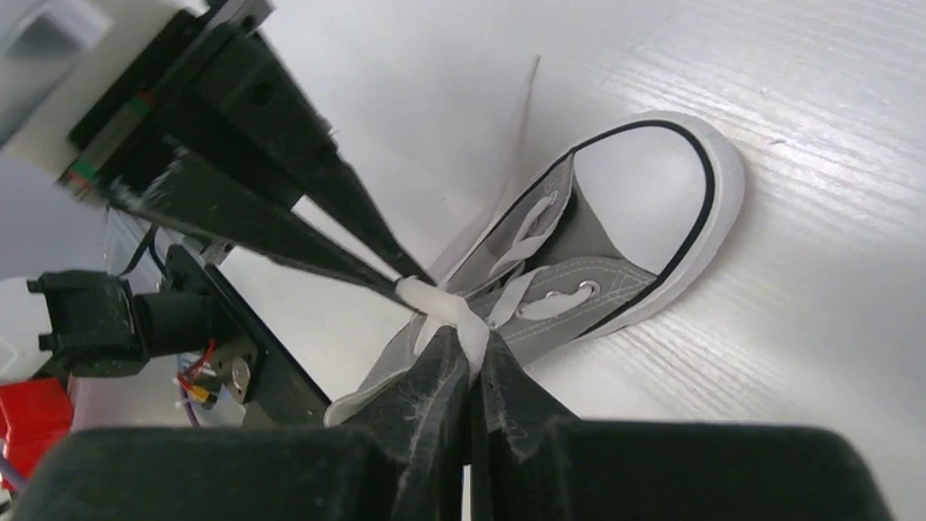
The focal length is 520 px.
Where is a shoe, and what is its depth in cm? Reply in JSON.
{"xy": [604, 240], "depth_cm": 22.8}
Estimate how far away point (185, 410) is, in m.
0.58
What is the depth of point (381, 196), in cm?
37.5
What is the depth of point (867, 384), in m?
0.21
